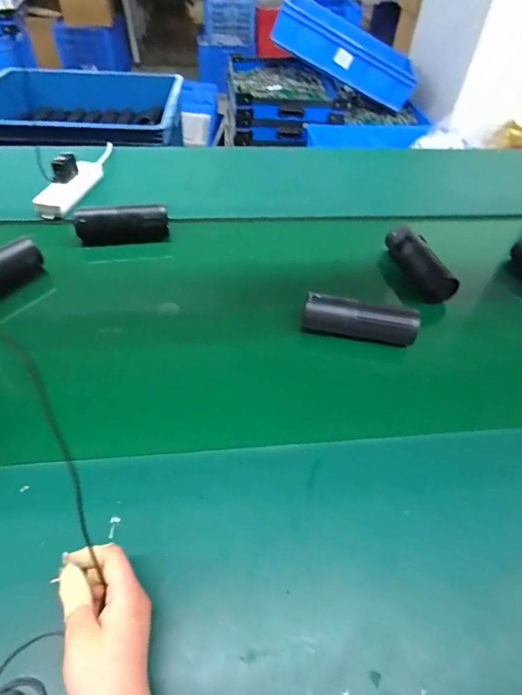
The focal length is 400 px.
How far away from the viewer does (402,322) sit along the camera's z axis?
582mm

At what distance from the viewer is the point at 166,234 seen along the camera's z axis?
780mm

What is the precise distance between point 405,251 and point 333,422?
343 mm

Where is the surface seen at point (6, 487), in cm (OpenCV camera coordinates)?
(-26.8, 14.8, 42.6)

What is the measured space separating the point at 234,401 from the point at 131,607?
0.549 metres

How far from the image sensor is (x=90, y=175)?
2.832 ft

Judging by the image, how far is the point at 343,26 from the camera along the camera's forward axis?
1.793 metres

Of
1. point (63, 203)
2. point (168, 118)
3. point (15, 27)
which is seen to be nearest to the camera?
point (63, 203)

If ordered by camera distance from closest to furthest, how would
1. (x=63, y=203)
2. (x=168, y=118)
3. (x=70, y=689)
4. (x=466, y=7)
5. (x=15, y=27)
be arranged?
(x=70, y=689)
(x=63, y=203)
(x=168, y=118)
(x=466, y=7)
(x=15, y=27)

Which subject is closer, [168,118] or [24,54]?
[168,118]

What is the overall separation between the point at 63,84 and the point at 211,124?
101.4cm

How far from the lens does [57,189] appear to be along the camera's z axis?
785 millimetres

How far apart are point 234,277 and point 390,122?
149.2cm

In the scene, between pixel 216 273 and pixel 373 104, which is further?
pixel 373 104

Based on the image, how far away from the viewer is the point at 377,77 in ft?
5.960

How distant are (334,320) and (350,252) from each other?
0.954ft

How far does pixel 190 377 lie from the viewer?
2.770 feet

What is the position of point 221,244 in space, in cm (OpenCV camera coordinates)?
(-7.9, -20.8, 81.0)

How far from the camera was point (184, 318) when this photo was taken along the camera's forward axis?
2.742 feet

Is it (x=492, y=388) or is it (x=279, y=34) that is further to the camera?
(x=279, y=34)

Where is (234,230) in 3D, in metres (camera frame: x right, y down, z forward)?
(-0.052, -0.233, 0.804)

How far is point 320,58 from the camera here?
184.2cm

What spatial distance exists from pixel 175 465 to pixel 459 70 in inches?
82.33
